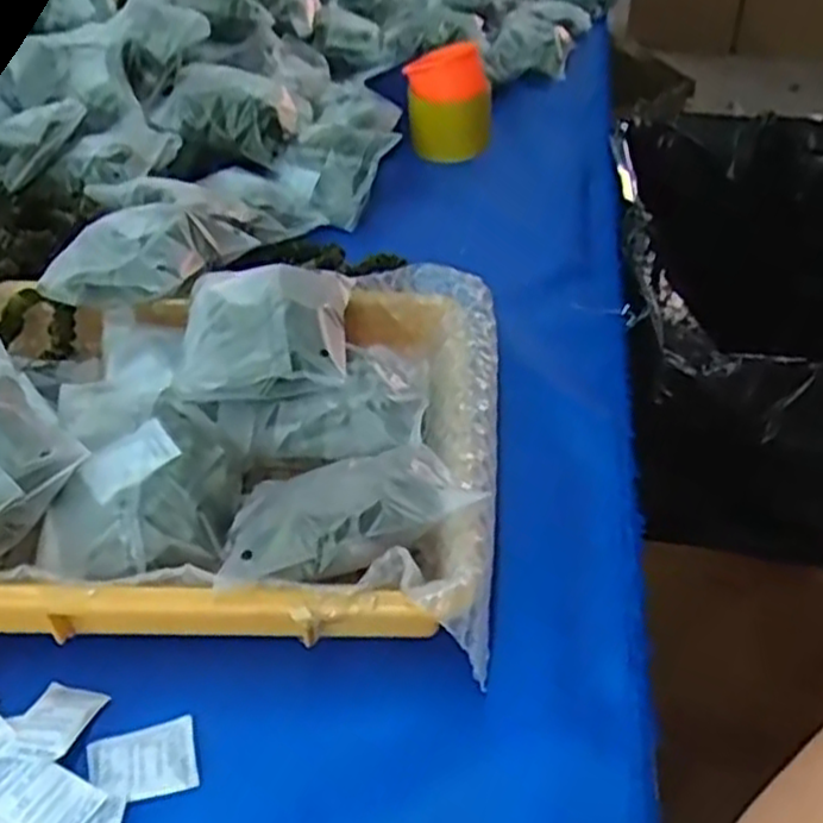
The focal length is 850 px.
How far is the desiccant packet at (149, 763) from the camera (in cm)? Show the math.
Opposite edges: (89, 779), (195, 750)
Actual size ≈ 4.8 cm
Apparent size = sqrt((195 - 89)^2 + (779 - 750)^2) = 110 px
Depth = focal length * actual size / apparent size = 850 * 4.8 / 110 = 37.1 cm
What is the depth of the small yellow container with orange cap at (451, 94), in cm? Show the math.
Opposite edges: (448, 44), (448, 163)
Actual size ≈ 11.9 cm
Apparent size = 163 - 44 = 119 px
Depth = focal length * actual size / apparent size = 850 * 11.9 / 119 = 85.0 cm
